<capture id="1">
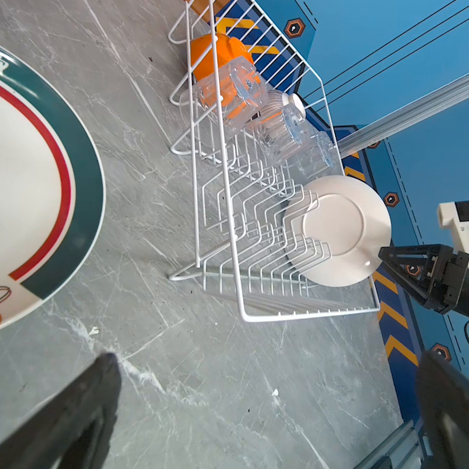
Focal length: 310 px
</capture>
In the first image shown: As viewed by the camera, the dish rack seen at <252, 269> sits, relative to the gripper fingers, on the left.
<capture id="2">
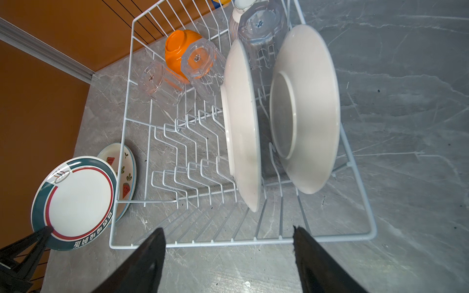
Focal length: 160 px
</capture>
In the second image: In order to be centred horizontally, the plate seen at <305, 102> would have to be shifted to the left.
